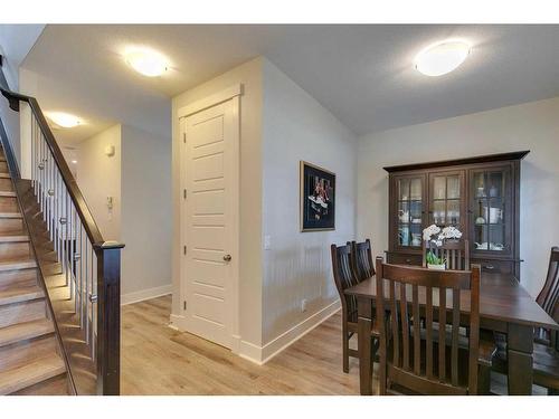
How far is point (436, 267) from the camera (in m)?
2.168
